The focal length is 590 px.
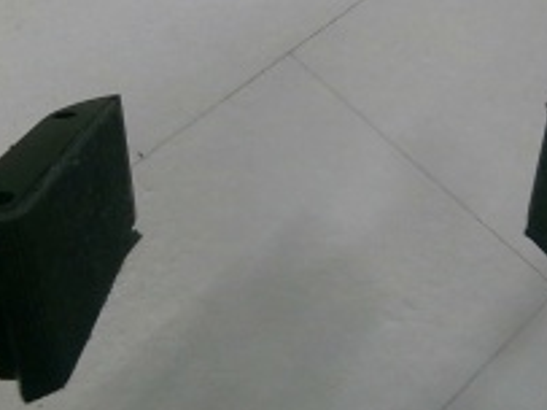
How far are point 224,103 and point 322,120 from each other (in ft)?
0.088

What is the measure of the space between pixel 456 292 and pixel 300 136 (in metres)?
0.055

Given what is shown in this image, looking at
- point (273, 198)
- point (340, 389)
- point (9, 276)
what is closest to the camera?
point (9, 276)

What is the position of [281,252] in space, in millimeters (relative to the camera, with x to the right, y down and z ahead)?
(2, 11, 139)

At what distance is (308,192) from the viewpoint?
0.145m

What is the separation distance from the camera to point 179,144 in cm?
15.4

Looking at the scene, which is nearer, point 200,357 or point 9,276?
point 9,276

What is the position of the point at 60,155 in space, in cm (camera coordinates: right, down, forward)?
(-3.0, -0.7, 8.4)

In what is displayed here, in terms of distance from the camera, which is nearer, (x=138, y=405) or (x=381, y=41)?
(x=138, y=405)

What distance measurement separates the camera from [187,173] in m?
0.150

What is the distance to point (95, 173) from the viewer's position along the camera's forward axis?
0.308ft

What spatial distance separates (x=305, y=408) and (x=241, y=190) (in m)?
0.054

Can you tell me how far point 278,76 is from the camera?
0.528 ft

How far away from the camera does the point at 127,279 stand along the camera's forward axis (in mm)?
139

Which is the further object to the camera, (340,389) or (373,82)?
(373,82)

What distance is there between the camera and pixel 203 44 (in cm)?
16.8

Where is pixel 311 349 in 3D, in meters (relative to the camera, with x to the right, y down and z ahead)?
(0.008, 0.032, 0.129)

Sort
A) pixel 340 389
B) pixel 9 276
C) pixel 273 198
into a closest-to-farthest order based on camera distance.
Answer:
pixel 9 276 < pixel 340 389 < pixel 273 198

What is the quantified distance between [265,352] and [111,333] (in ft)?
0.115

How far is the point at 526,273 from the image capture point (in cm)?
13.2

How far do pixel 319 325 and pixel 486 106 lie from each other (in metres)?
0.073

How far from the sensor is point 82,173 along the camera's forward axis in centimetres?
8.8
